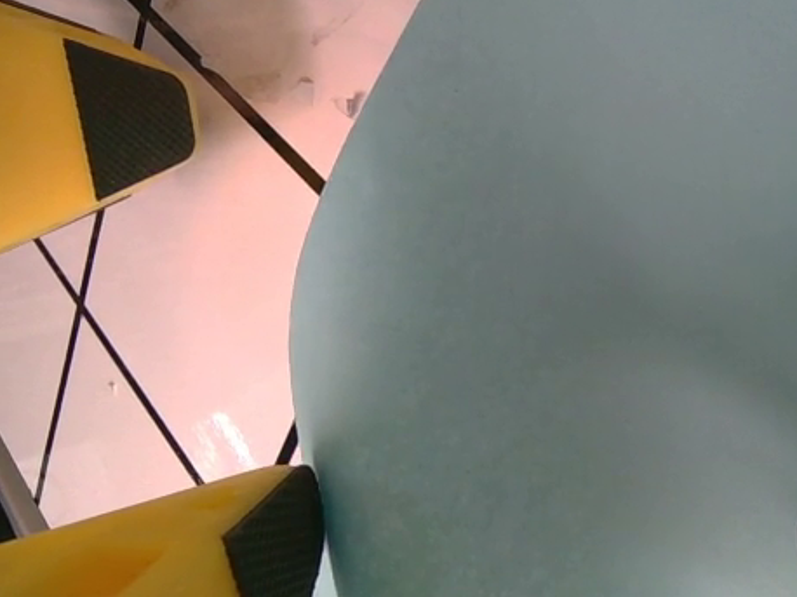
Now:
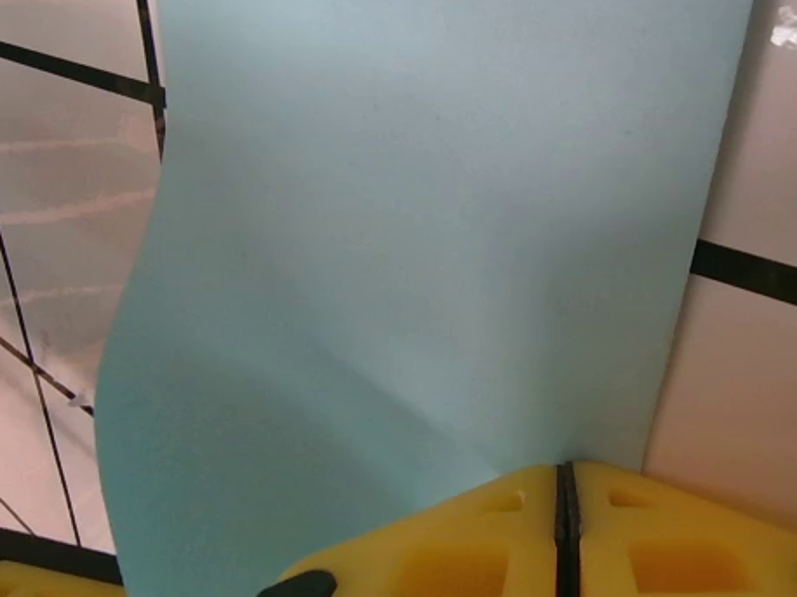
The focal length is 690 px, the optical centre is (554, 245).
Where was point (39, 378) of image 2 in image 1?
[146, 26]
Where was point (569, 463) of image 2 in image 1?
on the gripper
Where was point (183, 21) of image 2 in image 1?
out of view
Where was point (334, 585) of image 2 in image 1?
on the gripper
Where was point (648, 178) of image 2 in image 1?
out of view
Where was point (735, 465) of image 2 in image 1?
out of view
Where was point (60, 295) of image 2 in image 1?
out of view
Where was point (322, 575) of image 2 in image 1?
on the gripper
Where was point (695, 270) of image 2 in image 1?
out of view
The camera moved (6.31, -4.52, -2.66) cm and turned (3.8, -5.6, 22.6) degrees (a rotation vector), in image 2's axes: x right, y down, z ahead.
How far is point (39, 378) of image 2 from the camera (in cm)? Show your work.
In image 1: (146, 26)
Lens distortion: small
With the camera's turn undone = (146, 26) rotated by (-3.8, 5.6, -22.6) degrees = (195, 233)
Parallax in x = 195 - 39 = 156 px
Pixels from centre = 195 - 554 = -359 px
Depth = (focal length · move right - pixels from centre · move ahead) / parallax = (690 · 6.31 - (-359) · (-2.66)) / 156 = (4353.9 - 954.94) / 156 = 3398.96 / 156 = 21.8 cm
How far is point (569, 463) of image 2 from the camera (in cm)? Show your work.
In image 1: it moves with the camera, so can't triangulate
Estimated depth ≈ 8.8 cm
